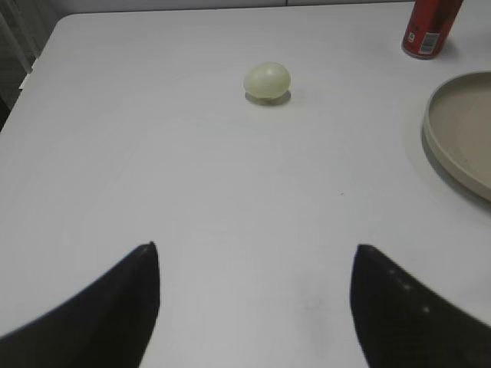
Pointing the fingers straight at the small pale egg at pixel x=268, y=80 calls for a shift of 0.9 inches to the right and 0.5 inches up.
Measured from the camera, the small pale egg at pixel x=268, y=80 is 17.9 inches away.
